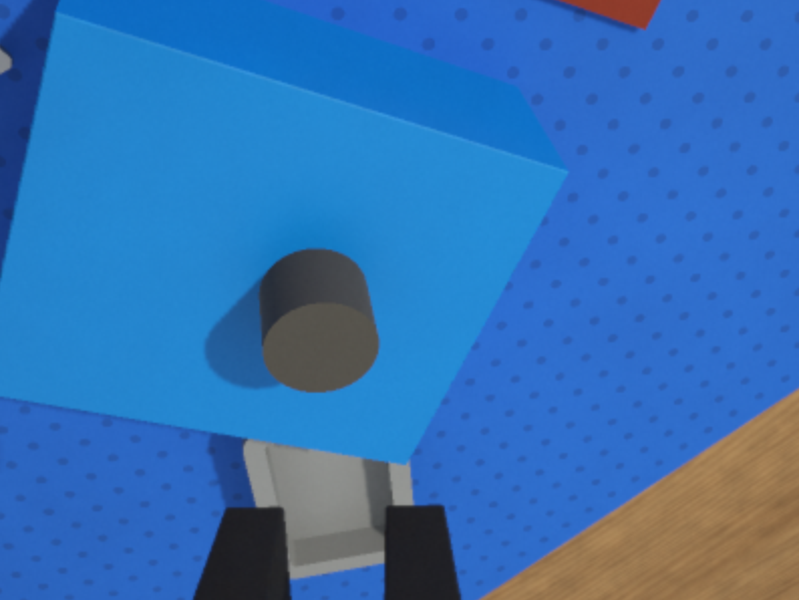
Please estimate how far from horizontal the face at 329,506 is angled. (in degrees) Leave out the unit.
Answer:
0
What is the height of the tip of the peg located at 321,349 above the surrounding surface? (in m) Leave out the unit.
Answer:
0.025
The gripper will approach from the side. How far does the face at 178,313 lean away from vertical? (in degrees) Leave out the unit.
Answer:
90
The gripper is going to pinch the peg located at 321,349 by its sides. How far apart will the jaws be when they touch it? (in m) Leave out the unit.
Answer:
0.030
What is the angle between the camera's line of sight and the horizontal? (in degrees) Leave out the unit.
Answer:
52
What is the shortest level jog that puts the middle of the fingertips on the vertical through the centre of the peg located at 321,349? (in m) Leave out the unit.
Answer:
0.042
